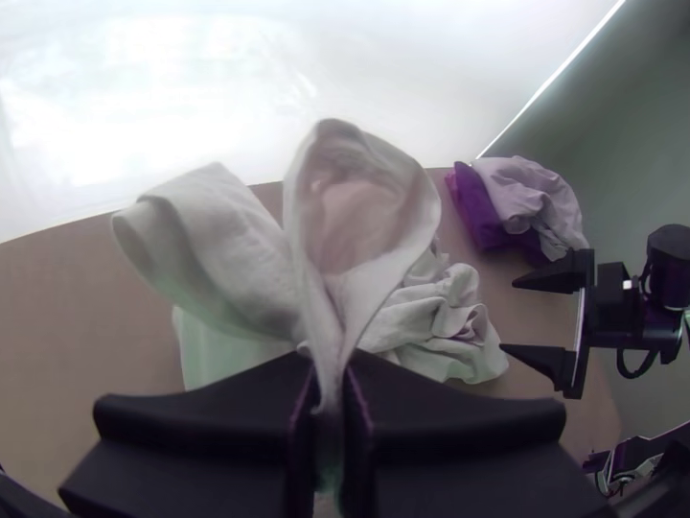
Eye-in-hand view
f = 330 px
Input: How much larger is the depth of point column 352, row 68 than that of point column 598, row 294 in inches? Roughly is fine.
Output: 12 inches
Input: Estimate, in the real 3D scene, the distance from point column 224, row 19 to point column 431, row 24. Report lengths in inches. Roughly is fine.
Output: 16 inches
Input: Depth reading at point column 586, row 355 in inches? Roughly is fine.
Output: 10 inches
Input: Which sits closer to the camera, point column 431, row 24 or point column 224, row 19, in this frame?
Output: Point column 224, row 19
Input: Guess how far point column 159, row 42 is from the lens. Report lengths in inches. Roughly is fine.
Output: 13 inches
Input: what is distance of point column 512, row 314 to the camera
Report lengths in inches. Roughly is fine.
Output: 19 inches
